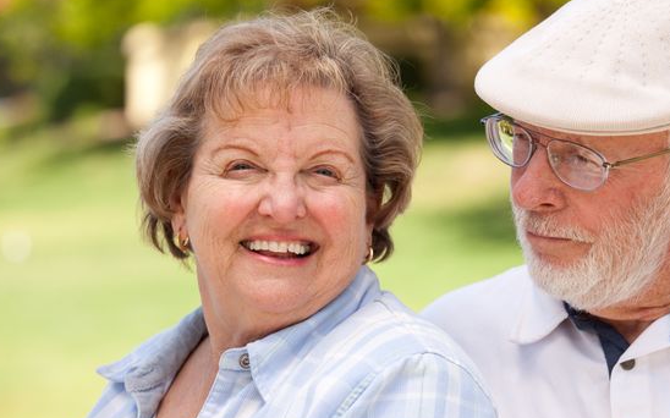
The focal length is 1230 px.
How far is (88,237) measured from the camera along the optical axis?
52.9 ft

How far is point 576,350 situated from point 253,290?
2.33 ft

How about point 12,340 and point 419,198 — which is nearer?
point 12,340

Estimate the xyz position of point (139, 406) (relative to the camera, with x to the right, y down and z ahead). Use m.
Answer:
(-0.40, 0.40, 2.52)

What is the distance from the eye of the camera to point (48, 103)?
89.2 ft

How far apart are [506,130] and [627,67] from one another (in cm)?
33

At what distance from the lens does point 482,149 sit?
59.2 ft

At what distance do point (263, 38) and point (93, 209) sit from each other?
16078 millimetres

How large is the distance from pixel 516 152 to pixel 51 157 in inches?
842

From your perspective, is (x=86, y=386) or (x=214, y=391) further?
(x=86, y=386)

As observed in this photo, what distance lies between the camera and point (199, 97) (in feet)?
7.73

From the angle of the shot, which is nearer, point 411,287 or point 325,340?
point 325,340

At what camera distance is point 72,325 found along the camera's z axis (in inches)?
440

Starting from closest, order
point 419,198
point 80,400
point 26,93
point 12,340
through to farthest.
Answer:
1. point 80,400
2. point 12,340
3. point 419,198
4. point 26,93

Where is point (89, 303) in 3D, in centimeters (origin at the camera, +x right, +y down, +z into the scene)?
(-237, 92, 1196)

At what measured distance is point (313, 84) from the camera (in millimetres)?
2277

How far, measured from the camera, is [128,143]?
2824mm

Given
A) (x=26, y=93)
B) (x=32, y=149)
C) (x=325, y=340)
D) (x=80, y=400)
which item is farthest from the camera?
(x=26, y=93)

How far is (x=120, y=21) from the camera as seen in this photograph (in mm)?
19567

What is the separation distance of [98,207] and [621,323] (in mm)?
16171

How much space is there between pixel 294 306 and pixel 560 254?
54 cm

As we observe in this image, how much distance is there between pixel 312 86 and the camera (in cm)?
228

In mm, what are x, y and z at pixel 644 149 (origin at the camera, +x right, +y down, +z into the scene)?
(594, -114, 2344)
